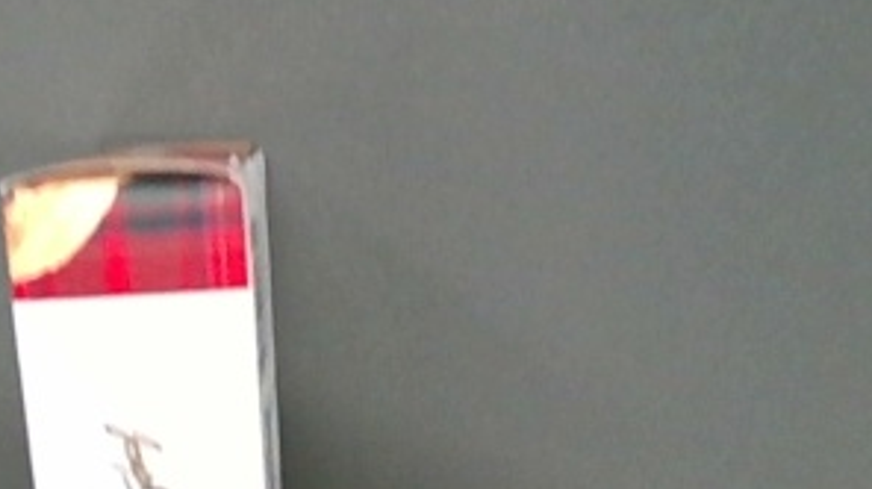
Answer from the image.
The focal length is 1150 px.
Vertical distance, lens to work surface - 26.7 centimetres.
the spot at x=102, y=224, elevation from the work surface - 8.1 centimetres.
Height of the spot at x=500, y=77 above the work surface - 0.0 centimetres.
